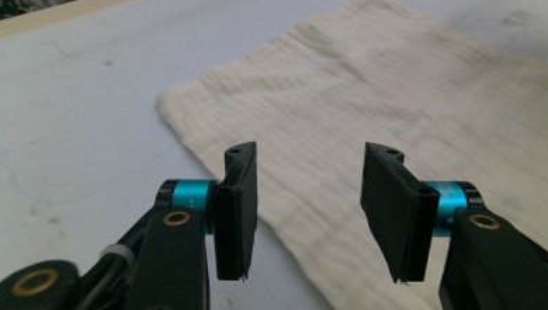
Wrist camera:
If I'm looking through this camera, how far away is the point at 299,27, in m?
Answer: roughly 0.307 m
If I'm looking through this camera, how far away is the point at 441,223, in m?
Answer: roughly 0.074 m
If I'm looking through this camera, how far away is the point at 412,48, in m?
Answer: roughly 0.296 m
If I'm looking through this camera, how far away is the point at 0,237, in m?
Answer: roughly 0.158 m
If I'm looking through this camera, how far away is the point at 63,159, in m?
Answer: roughly 0.191 m
